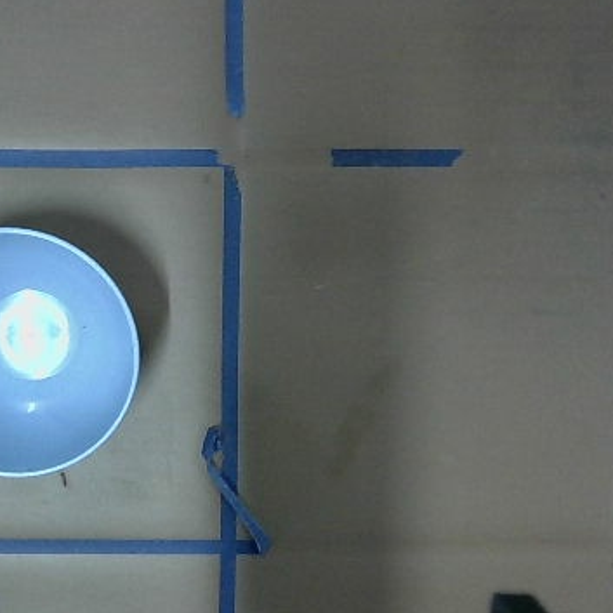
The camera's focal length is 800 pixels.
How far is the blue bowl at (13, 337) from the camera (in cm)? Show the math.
Actual size ≈ 13.5 cm
Opposite edges: (12, 228), (12, 476)
Size in pixels = 476 - 228 = 248 px
Distance = focal length · actual size / size in pixels = 800 · 13.5 / 248 = 43.5 cm
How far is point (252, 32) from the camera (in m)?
0.443
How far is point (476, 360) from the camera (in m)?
0.477
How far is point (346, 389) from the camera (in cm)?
48.2
